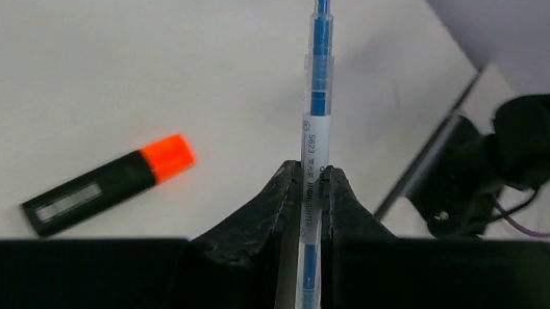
How wide is the orange-capped highlighter at 82,198, so I know how far to open the claw in meters? Tell me briefly.
Answer:
Something like 0.026 m.
How far back from the lens is the orange-capped highlighter at 82,198 in meters? Answer in a sentence.
Answer:
I'd estimate 0.242 m.
In three-dimensional space, how far apart are the blue pen at 319,58 and the orange-capped highlighter at 82,198 in meters? Answer in a sentence.
Answer:
I get 0.188 m.
